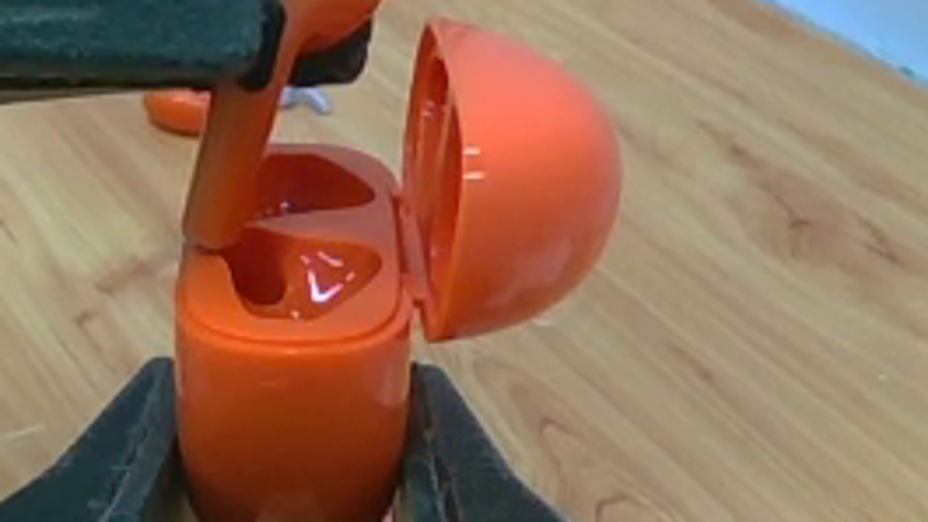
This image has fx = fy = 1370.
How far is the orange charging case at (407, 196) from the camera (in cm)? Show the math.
Actual size ≈ 4.7 cm
Edge pixels: (184, 466), (529, 51)
Apparent size = √((529 - 184)² + (466 - 51)²) = 540 px
Depth = focal length · actual size / apparent size = 1370 · 4.7 / 540 = 11.9 cm
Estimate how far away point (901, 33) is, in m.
0.74
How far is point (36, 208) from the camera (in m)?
0.57
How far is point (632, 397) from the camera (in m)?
0.49
